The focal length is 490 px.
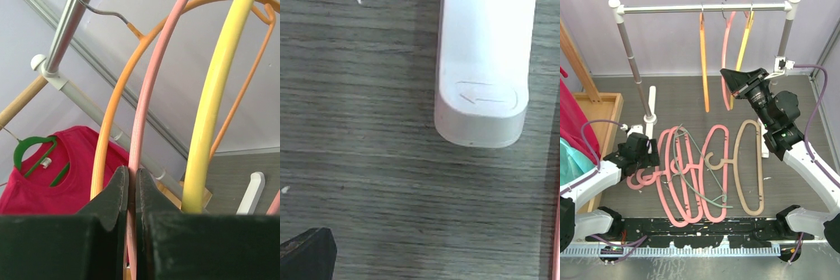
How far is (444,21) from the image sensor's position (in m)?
0.153

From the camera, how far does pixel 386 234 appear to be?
0.182 metres

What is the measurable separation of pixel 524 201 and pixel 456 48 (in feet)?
0.209

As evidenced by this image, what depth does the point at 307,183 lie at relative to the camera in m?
0.181

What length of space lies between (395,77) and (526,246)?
7.9 cm

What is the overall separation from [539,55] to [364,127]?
0.068 m

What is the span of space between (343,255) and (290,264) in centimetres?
6.5

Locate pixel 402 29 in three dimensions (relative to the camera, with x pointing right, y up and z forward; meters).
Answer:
(-0.005, 0.038, 0.174)

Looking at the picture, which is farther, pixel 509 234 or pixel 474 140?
pixel 509 234

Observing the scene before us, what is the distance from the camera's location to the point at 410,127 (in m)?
0.177

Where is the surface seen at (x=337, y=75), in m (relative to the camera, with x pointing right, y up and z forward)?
(-0.028, 0.022, 0.177)

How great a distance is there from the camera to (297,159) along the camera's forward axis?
18.0 cm

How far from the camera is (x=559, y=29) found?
172 millimetres

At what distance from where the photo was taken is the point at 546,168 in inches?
6.96

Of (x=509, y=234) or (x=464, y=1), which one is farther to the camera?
(x=509, y=234)

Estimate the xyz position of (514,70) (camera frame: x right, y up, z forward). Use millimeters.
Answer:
(30, 22, 152)

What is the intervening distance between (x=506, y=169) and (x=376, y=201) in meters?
0.049

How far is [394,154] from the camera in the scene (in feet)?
0.586

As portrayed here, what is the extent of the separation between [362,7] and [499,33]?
51mm

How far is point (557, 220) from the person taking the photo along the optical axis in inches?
6.87
